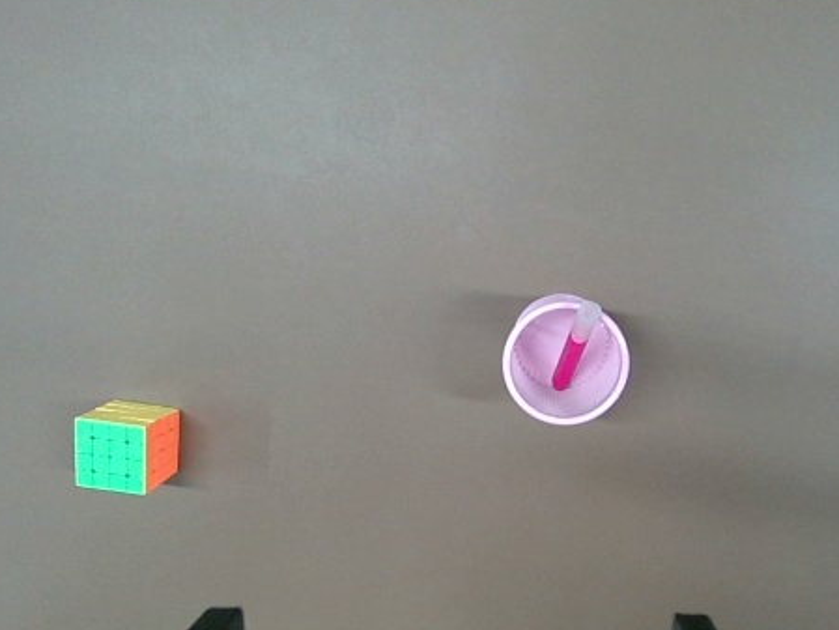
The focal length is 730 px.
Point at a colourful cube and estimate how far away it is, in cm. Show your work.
Location: (127, 442)
Endpoints: (124, 492), (128, 402)
Size in pixels = sqrt((128 - 124)^2 + (492 - 402)^2) = 90 px
True size ≈ 7.7 cm
Distance = focal length * true size / size in pixels = 730 * 7.7 / 90 = 62.5 cm
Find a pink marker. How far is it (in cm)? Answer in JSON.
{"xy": [587, 311], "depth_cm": 52.6}
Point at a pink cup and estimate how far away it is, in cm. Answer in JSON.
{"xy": [533, 346], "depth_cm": 59.9}
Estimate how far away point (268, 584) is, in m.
0.667
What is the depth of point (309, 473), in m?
0.643
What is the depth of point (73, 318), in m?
0.623
